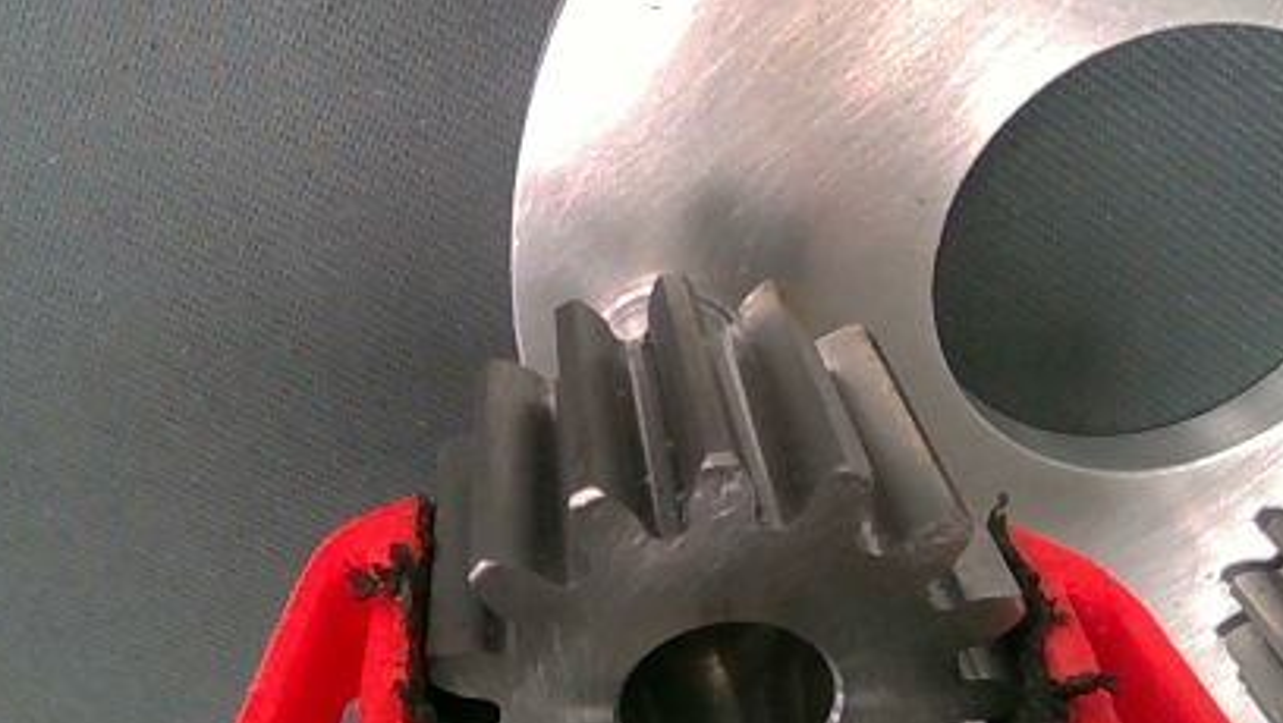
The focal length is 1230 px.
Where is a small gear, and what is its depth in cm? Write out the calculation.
Location: (721, 589)
Edge pixels: (436, 569), (1019, 610)
Span in pixels = √((1019 - 436)² + (610 - 569)²) = 584 px
True span ≈ 3.9 cm
Distance from the camera = focal length · true span / span in pixels = 1230 · 3.9 / 584 = 8.2 cm
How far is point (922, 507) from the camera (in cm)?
8.0
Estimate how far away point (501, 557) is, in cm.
7.7
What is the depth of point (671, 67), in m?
0.113
